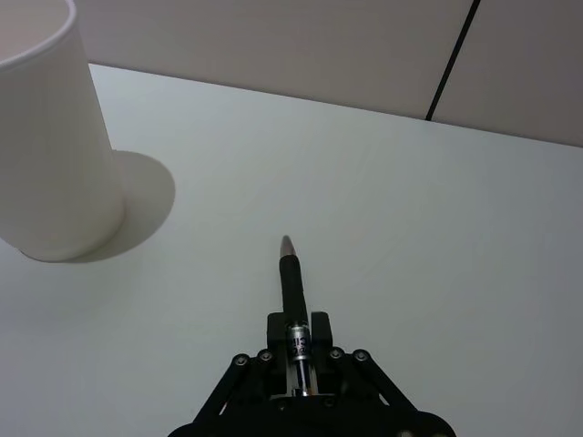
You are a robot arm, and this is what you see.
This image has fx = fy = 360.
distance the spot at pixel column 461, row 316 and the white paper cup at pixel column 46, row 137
Straight line: 246 millimetres.
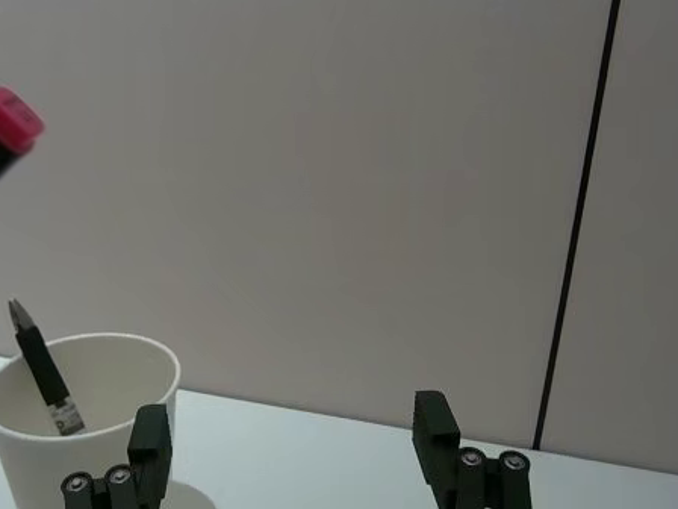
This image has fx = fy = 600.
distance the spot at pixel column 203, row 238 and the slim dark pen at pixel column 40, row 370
Straight line: 159 millimetres.
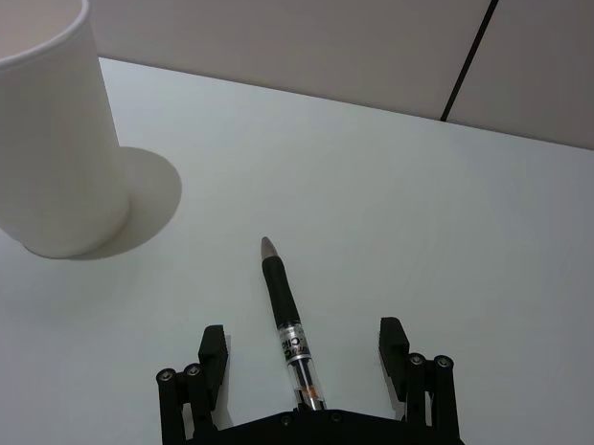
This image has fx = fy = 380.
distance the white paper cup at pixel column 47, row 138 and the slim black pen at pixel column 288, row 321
Straight line: 142 millimetres.
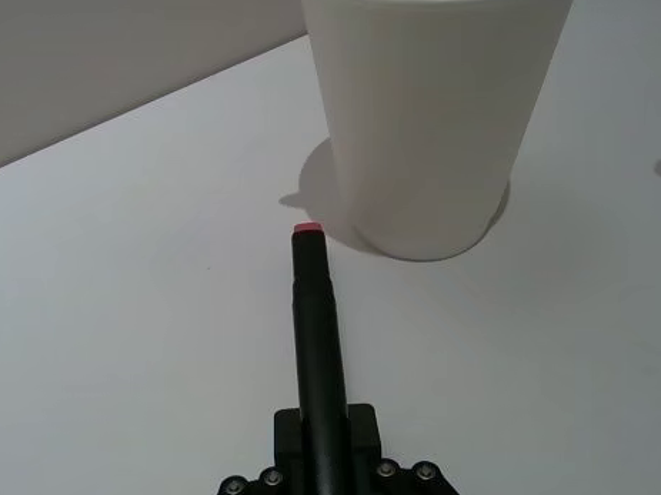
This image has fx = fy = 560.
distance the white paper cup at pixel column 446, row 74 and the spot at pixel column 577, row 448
Straight line: 121 millimetres.
